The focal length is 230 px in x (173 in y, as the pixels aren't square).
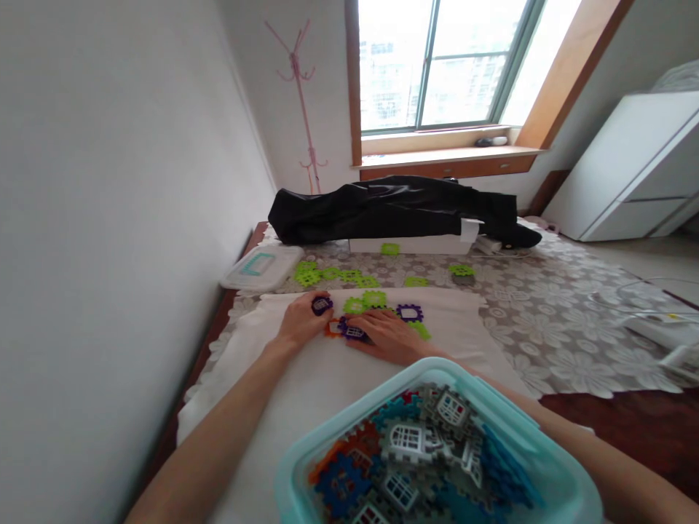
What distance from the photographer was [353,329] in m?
0.466

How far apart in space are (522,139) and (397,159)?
1187 mm

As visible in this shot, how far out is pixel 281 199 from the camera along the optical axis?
698mm

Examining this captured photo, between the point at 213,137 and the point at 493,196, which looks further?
the point at 213,137

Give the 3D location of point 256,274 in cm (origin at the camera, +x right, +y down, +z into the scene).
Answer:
(-26.7, 5.0, 64.8)

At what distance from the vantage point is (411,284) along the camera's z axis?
59.6 cm

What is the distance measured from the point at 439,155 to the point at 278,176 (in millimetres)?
1453

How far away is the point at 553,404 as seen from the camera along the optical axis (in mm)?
365

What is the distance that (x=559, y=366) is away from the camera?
0.412 m

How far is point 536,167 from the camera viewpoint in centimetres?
203.5

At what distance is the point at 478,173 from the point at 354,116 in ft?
3.813

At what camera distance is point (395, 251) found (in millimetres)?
703

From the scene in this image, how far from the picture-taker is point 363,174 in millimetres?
1852

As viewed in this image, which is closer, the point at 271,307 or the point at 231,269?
the point at 271,307

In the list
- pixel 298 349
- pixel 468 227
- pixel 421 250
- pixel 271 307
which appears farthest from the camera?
pixel 421 250

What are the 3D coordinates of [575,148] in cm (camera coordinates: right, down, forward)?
(180.6, -120.2, 190.4)

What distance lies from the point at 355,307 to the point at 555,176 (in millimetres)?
2732

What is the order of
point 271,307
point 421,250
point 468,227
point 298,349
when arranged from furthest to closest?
point 421,250
point 468,227
point 271,307
point 298,349

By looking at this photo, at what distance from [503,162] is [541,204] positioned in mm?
847

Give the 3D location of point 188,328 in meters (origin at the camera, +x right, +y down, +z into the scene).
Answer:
(-0.330, 0.183, 0.462)

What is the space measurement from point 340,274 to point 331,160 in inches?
54.08

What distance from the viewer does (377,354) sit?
1.379 ft

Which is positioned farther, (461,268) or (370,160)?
(370,160)
